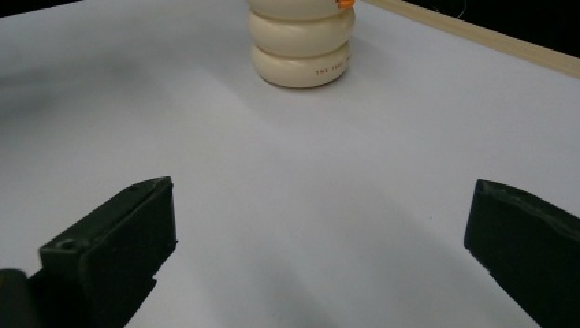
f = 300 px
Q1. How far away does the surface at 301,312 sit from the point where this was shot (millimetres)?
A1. 156 millimeters

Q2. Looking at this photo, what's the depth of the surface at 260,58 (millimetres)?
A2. 283 millimeters

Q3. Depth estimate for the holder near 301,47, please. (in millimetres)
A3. 256 millimeters

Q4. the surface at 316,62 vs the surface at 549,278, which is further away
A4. the surface at 316,62

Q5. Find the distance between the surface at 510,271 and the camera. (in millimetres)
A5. 74 millimeters

